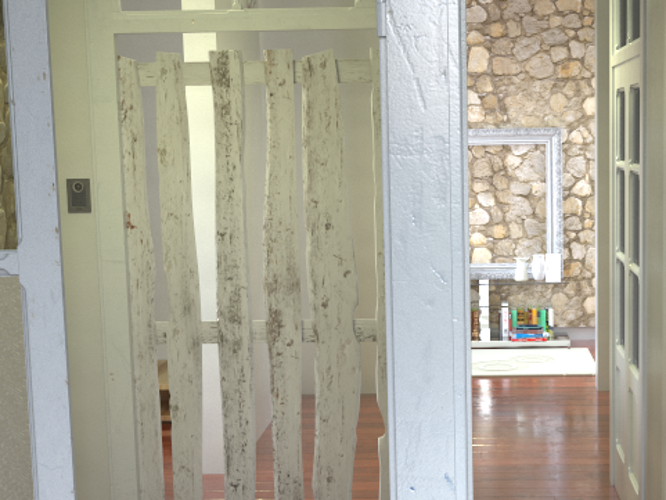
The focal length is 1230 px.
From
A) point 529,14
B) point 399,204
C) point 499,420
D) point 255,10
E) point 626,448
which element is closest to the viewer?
point 399,204

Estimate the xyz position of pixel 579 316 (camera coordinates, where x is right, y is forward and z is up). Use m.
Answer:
(2.09, 10.26, -0.56)

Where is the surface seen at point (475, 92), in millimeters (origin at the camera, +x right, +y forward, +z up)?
(1187, 10175, 1312)

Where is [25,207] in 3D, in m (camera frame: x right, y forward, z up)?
(-0.48, 1.98, 0.07)

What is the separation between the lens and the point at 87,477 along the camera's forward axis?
16.4ft

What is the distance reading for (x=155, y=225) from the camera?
852 centimetres

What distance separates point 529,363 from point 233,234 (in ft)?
16.1

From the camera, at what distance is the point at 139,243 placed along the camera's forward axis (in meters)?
4.91

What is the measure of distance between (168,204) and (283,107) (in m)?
0.59

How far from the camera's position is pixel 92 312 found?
4.93 m

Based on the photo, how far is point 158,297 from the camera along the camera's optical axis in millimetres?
8568

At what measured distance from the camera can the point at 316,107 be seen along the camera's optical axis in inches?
188

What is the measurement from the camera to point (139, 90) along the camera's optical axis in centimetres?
485

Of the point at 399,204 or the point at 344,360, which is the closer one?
the point at 399,204

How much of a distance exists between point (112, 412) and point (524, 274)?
5635mm

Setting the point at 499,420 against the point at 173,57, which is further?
the point at 499,420

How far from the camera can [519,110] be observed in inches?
399

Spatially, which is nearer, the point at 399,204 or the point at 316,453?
the point at 399,204

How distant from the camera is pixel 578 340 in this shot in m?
10.3

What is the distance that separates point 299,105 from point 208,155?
2.01 m

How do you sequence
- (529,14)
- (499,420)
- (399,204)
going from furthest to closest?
(529,14)
(499,420)
(399,204)

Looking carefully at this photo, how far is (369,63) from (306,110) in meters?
0.30

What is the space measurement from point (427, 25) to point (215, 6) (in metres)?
4.63
